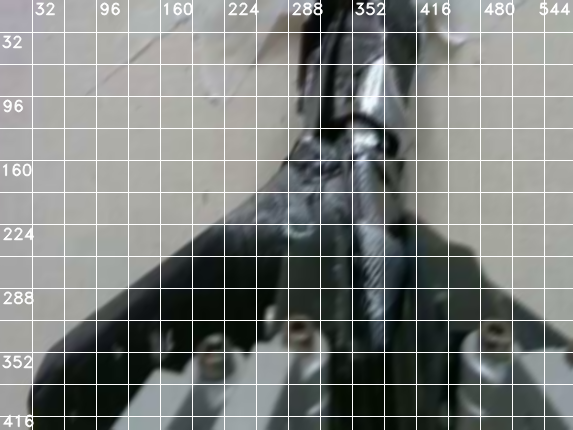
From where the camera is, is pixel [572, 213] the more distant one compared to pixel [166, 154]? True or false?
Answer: False.
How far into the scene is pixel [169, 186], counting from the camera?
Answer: Around 20 centimeters.
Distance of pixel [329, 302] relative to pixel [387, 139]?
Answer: Around 5 centimeters.
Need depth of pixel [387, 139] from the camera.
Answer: Around 13 centimeters.
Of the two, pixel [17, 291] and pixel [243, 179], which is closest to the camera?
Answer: Pixel [243, 179].
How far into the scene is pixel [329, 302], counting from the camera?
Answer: Around 9 centimeters.
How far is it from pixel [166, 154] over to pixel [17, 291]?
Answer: Around 10 centimeters.
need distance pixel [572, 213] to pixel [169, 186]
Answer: Around 16 centimeters.
